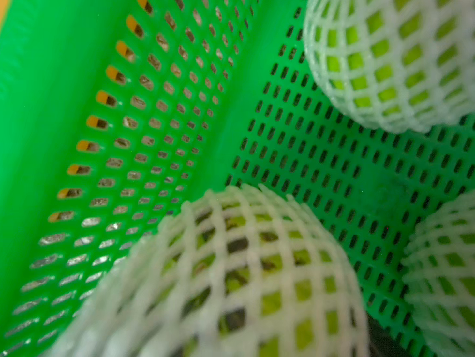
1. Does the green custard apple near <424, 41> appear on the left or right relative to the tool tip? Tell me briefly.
Right, judging by the image.
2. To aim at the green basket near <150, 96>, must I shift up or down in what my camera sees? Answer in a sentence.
It's up.
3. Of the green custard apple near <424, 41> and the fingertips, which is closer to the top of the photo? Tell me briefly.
The green custard apple near <424, 41> is closer to the top edge than the fingertips.
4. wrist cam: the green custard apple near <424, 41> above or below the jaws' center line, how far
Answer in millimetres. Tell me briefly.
Estimate: 89 millimeters up.
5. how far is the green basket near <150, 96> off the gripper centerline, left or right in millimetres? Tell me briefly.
From here, 29 millimeters left.
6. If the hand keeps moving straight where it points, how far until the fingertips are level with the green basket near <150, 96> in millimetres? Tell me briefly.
Approximately 19 millimeters.
